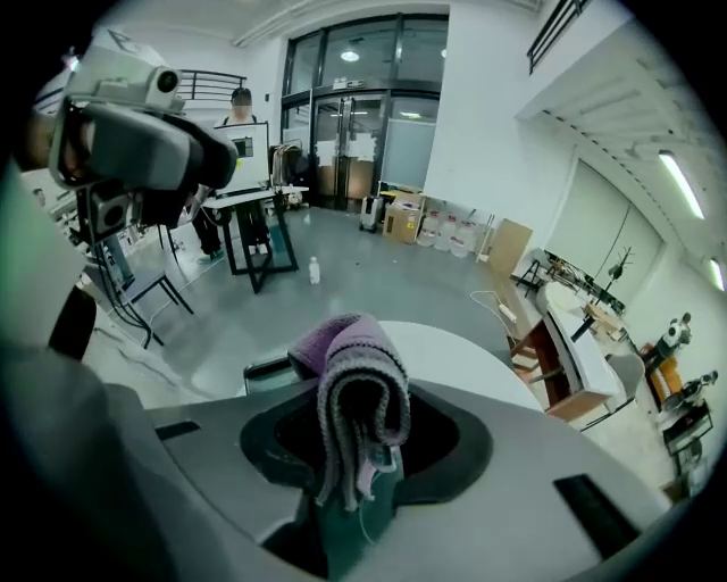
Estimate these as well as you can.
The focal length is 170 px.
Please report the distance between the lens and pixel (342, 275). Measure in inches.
61.7 inches.
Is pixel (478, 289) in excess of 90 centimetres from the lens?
Yes.
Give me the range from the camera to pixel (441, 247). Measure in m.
2.355 metres.
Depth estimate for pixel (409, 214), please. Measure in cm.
217.9 centimetres.
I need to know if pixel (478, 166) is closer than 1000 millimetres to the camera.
No.
